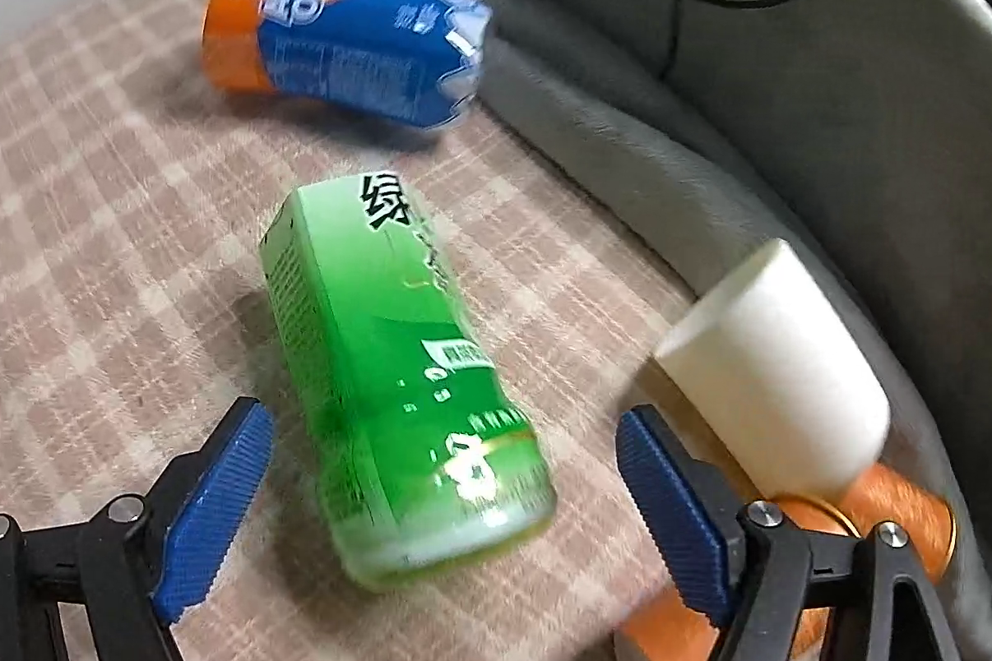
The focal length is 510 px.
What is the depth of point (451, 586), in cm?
15.0
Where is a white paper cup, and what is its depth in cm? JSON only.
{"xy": [775, 362], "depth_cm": 14.5}
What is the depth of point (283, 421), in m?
0.167
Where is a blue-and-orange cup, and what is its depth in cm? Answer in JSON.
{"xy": [347, 42], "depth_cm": 18.8}
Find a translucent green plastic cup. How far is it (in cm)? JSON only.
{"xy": [413, 395], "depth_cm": 12.1}
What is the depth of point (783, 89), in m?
0.178
